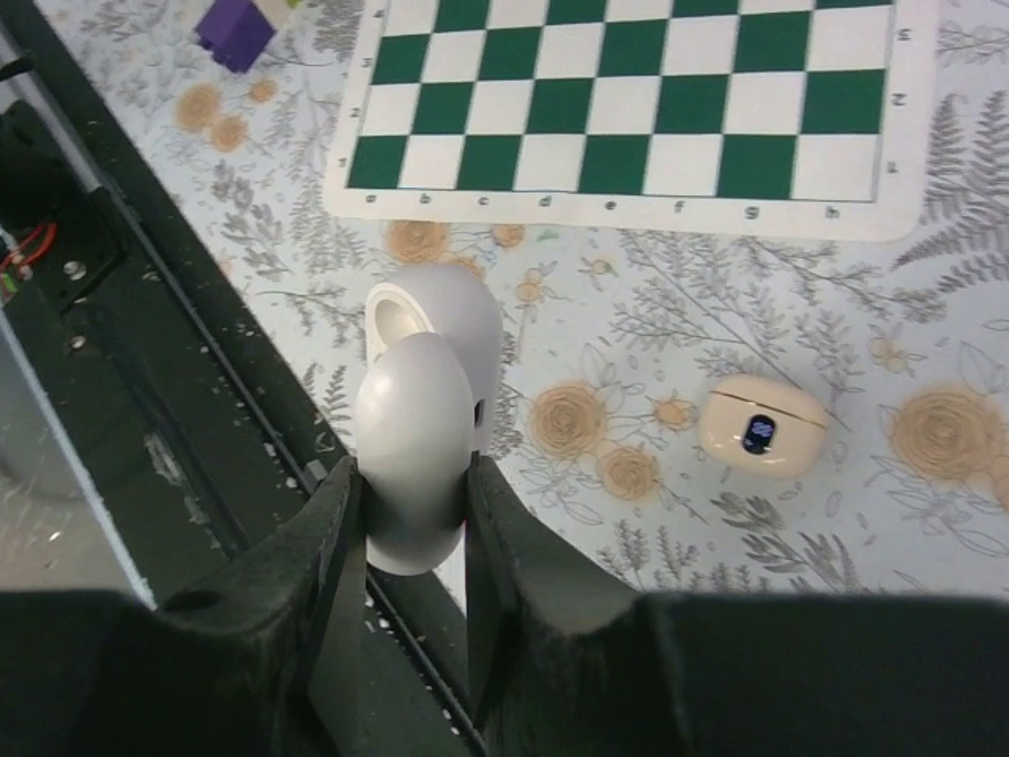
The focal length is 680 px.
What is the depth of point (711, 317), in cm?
35.4
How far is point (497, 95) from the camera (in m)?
0.420
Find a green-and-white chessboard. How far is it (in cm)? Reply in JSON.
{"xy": [719, 117], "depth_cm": 37.3}
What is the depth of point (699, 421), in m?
0.346
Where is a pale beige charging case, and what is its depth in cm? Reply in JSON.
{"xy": [748, 395], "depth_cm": 32.0}
